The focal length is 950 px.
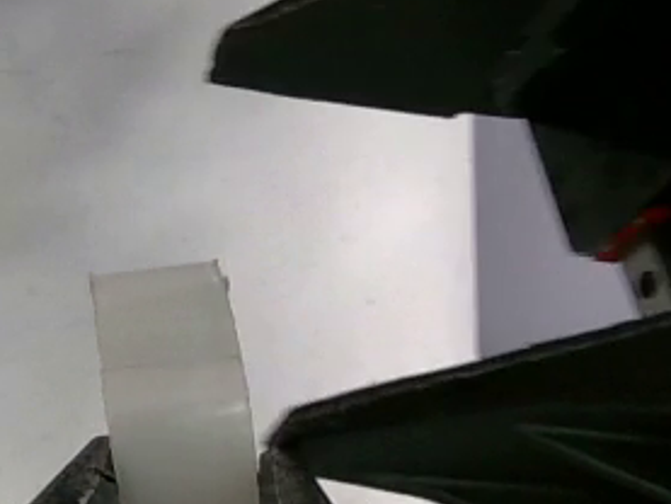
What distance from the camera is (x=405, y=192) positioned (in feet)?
1.471

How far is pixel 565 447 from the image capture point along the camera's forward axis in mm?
143

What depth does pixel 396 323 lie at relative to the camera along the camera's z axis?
1.473 feet

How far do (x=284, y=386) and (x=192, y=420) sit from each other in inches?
8.88

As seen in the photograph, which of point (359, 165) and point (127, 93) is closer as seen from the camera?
point (127, 93)

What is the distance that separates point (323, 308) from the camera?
1.239ft

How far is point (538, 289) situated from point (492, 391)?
483 mm

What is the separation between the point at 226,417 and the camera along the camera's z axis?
0.127m

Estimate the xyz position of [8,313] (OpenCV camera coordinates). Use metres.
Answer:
(-0.078, 0.015, 0.219)

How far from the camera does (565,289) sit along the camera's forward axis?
60.2 centimetres

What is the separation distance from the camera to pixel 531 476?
0.509 feet

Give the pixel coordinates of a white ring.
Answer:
[173,410]

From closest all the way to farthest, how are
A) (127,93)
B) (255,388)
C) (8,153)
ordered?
(8,153) → (127,93) → (255,388)

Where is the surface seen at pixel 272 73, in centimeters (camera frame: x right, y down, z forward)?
(-1.3, -3.6, 19.8)

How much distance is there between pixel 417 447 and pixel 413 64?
3.63 inches

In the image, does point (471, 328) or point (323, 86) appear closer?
point (323, 86)

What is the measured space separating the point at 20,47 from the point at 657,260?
0.147 meters

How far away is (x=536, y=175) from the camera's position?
1.945 feet
